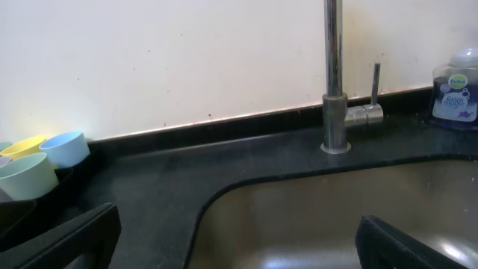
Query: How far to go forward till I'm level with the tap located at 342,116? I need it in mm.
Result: 295
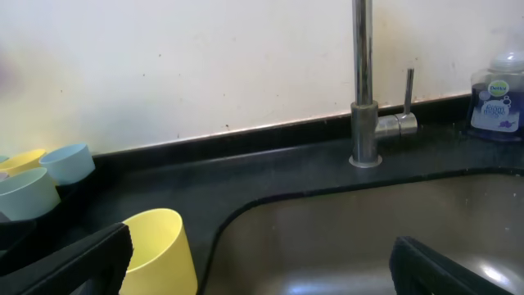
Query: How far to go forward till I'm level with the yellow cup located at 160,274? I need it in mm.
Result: 71
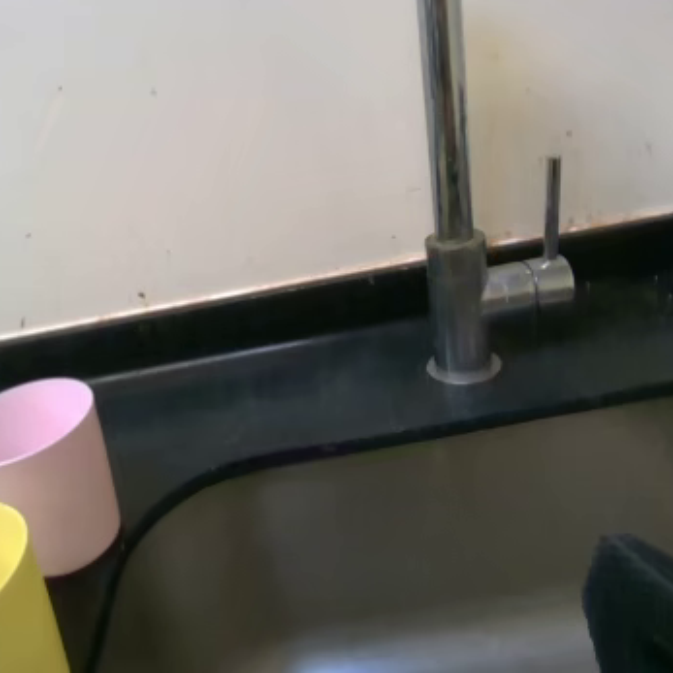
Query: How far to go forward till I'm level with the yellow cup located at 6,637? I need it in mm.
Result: 70
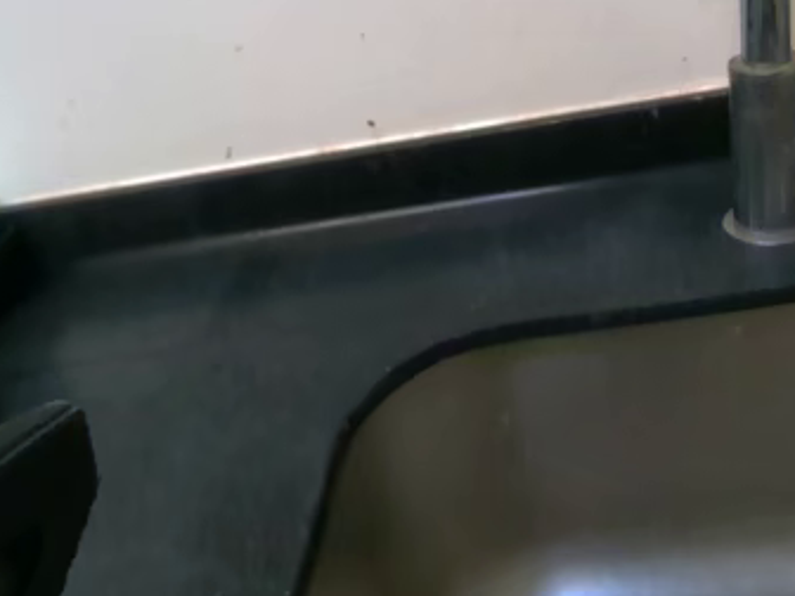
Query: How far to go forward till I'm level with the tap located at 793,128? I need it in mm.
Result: 296
